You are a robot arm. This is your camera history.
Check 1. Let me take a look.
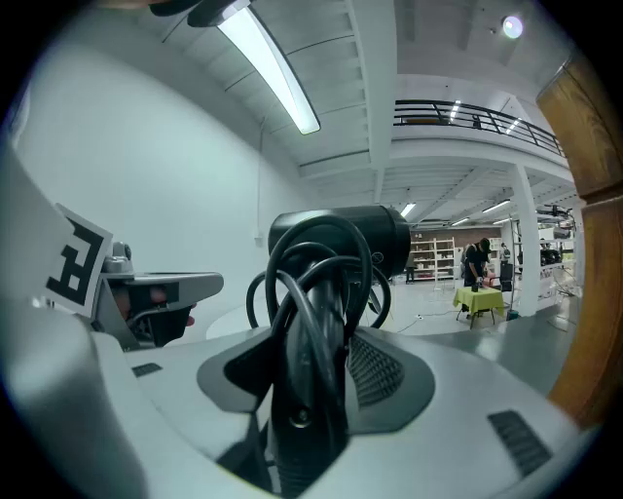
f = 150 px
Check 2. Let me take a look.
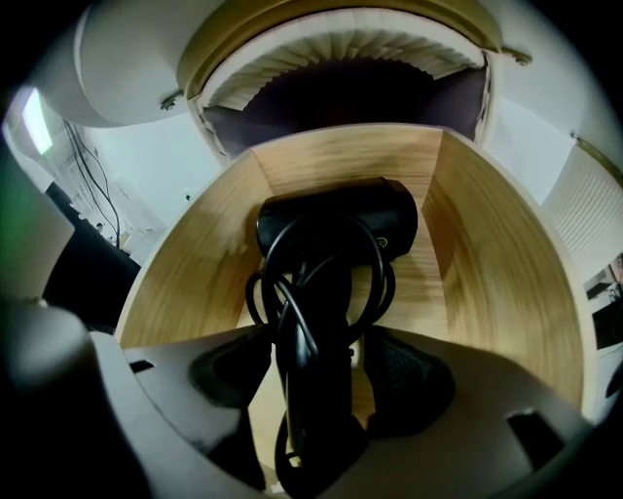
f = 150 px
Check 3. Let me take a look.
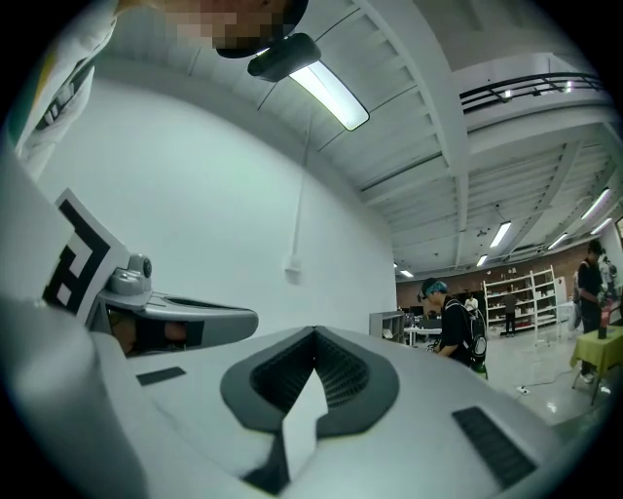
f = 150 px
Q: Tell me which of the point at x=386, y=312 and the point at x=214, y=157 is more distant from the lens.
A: point at x=386, y=312
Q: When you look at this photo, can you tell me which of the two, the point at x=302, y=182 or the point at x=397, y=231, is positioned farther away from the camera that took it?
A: point at x=397, y=231
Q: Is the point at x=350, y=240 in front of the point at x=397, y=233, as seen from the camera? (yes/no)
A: Yes.
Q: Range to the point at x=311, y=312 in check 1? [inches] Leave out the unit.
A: 3
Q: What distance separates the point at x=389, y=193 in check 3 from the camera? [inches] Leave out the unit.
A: 61
